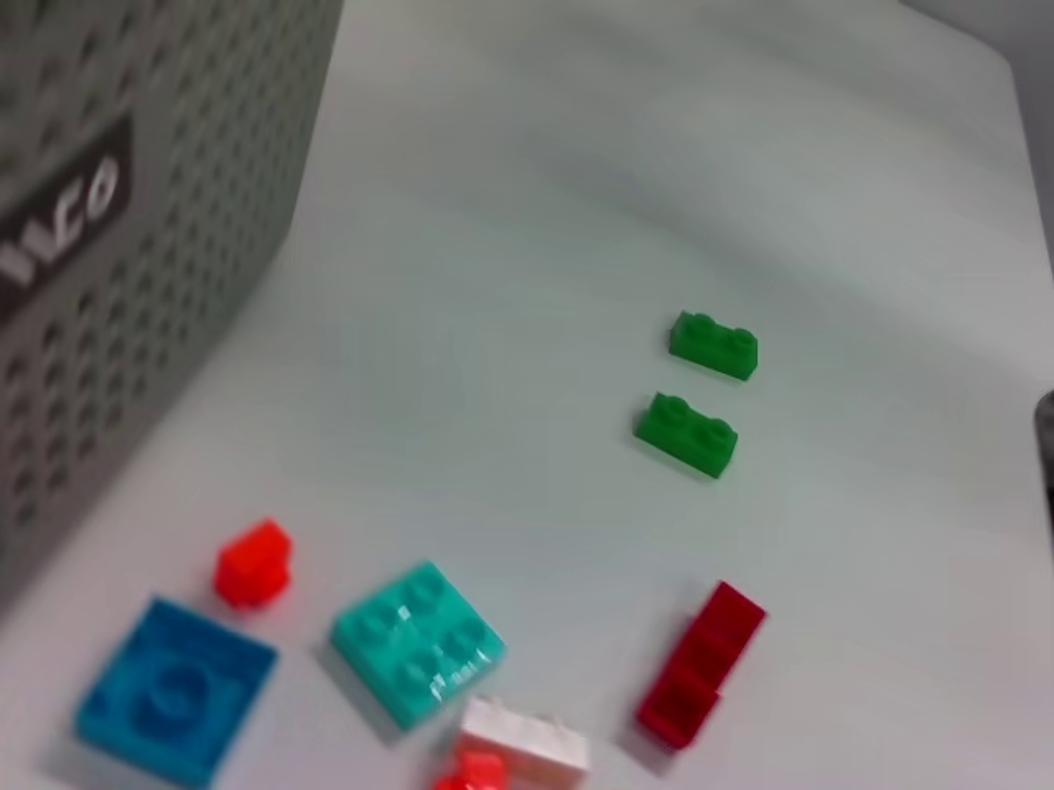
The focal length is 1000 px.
Question: Along its longest axis, how long is the green block located at (713, 343)? (in inches) Answer in JSON.
Answer: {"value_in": 1.3}

Question: Guess how far the green block located at (713, 343) is from the lens. (in inches) Answer in JSON.
Answer: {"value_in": 14.5}

Question: Measured side to side, is the teal block located at (415, 641) larger than 0.5 inches? Answer in JSON.
Answer: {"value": true}

Question: Which of the blue block located at (177, 685) and the dark red block located at (704, 665) is at the front, depth-wise? Answer in JSON.
Answer: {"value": "blue block"}

